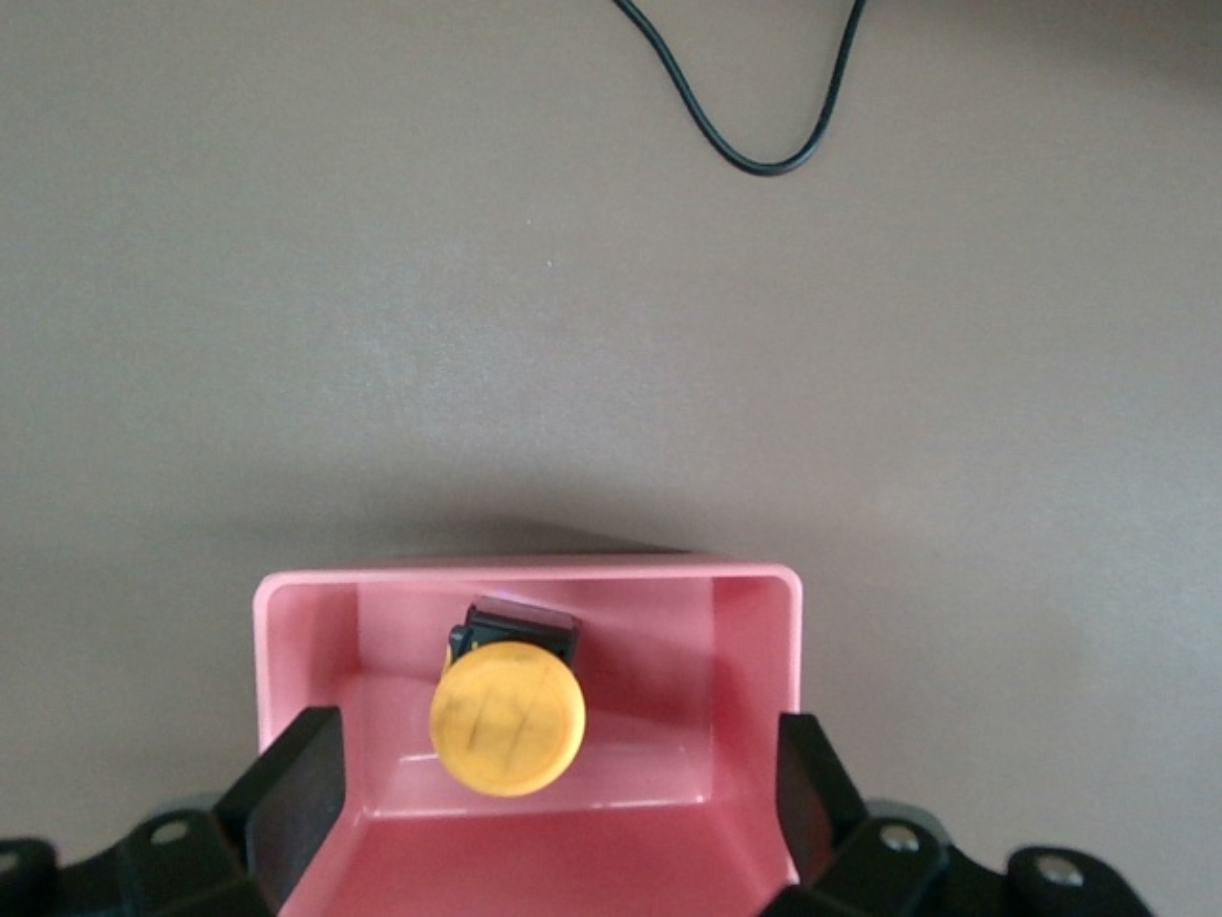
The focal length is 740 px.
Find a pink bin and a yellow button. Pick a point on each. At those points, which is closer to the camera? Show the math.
Pink bin: pixel (659, 820), depth ≈ 26.5 cm
Yellow button: pixel (506, 717), depth ≈ 18.4 cm
Compare the depths: 18.4 < 26.5
Closer to the camera: yellow button
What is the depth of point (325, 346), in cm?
25.7
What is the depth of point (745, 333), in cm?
27.2
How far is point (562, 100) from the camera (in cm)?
26.3
